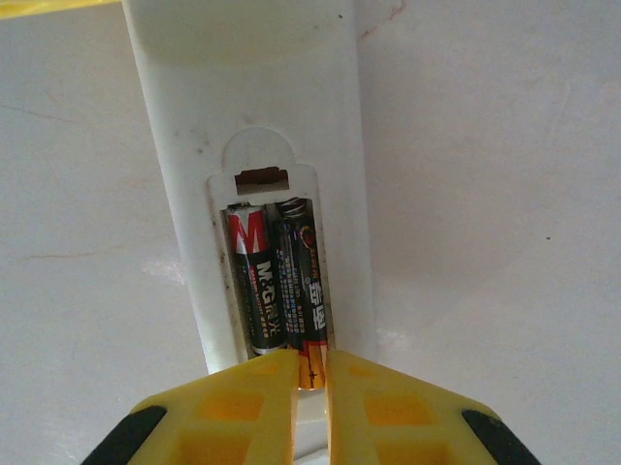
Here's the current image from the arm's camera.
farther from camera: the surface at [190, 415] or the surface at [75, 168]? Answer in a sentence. Between the surface at [190, 415] and the surface at [75, 168], the more distant from the lens is the surface at [75, 168].
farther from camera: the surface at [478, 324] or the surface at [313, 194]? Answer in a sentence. Between the surface at [478, 324] and the surface at [313, 194], the more distant from the lens is the surface at [478, 324].
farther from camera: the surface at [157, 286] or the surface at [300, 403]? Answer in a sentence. Between the surface at [157, 286] and the surface at [300, 403], the more distant from the lens is the surface at [157, 286].
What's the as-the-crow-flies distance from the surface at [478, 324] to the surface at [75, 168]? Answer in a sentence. The vector from the surface at [478, 324] to the surface at [75, 168] has a length of 5.1 inches.
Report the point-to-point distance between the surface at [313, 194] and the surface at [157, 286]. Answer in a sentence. The 3D distance between the surface at [313, 194] and the surface at [157, 286] comes to 2.6 inches.
